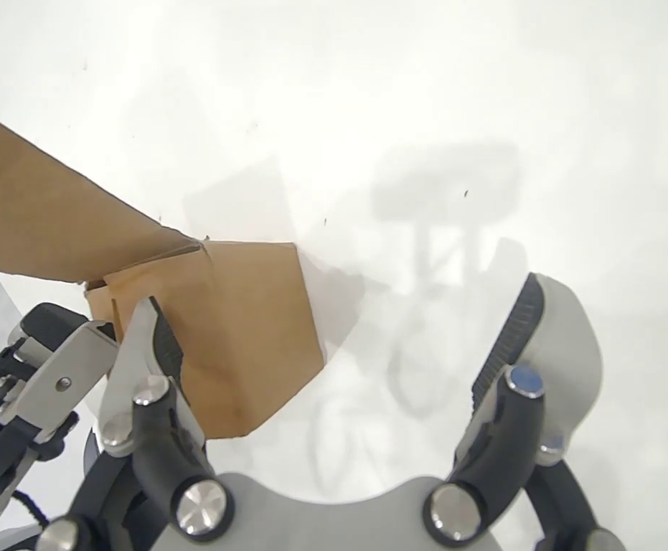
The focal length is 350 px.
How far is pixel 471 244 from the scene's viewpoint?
171 millimetres

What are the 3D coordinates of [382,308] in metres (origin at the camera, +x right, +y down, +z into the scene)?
(0.030, 0.017, 0.190)

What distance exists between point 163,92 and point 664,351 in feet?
1.043

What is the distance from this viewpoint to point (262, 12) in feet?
0.650

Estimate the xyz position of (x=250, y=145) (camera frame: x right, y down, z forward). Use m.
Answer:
(-0.048, -0.081, 0.209)

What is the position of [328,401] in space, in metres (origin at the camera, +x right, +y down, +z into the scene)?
(0.000, 0.075, 0.207)

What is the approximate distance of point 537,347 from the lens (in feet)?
0.259

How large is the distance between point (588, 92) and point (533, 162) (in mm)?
36

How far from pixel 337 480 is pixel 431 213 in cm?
16.9

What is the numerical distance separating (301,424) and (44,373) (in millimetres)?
141

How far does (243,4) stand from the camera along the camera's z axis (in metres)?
0.202

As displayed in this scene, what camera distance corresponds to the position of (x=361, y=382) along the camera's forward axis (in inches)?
7.80

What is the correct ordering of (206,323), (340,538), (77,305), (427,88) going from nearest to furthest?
(340,538)
(206,323)
(427,88)
(77,305)

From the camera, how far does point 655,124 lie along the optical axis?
0.141 meters

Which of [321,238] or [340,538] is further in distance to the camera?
[321,238]

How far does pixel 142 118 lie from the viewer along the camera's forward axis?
238mm

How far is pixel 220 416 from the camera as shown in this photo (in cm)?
13.7

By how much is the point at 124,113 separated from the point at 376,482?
11.97 inches

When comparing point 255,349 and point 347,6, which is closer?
point 255,349

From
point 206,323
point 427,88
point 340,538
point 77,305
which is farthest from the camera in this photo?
point 77,305

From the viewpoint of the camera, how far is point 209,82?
0.216 m

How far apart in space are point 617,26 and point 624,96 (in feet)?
0.102
